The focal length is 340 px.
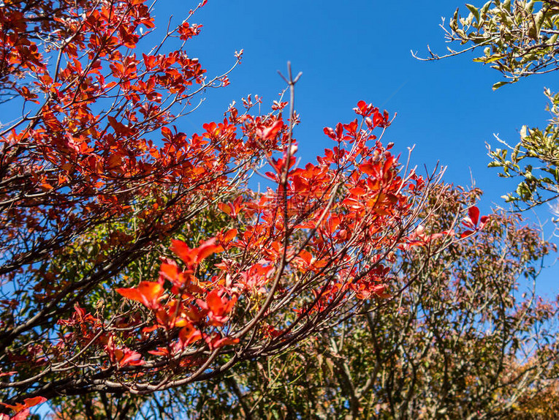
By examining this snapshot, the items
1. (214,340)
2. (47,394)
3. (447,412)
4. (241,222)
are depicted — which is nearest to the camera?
(214,340)

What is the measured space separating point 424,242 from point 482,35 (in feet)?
6.14

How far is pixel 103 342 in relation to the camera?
1623 millimetres

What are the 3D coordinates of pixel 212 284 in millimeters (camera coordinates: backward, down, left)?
(-1839, 403, 365)

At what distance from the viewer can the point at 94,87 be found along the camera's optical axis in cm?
217

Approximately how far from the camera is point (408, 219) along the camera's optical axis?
1.70 metres

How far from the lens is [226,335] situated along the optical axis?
5.20ft

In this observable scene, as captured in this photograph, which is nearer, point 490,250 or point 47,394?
point 47,394

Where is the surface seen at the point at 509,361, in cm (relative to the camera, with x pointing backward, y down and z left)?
(-692, 309, -469)

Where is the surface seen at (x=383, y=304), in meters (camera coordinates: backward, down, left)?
(-1.78, 0.50, -0.55)

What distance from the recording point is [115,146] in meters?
2.13

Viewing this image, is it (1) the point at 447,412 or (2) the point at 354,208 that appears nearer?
(2) the point at 354,208

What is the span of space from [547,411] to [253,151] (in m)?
9.45

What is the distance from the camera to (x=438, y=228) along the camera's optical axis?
522cm

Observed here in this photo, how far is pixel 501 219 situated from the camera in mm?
6036

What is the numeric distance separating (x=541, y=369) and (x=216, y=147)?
715 centimetres

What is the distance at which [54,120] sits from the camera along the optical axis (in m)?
2.03

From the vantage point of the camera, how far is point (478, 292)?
6.26 meters

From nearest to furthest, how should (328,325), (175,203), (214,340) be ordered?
(214,340) → (328,325) → (175,203)

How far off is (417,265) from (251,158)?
14.1 ft

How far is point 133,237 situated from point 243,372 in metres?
2.29

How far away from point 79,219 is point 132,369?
1246 millimetres

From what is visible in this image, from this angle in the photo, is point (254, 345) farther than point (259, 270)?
Yes
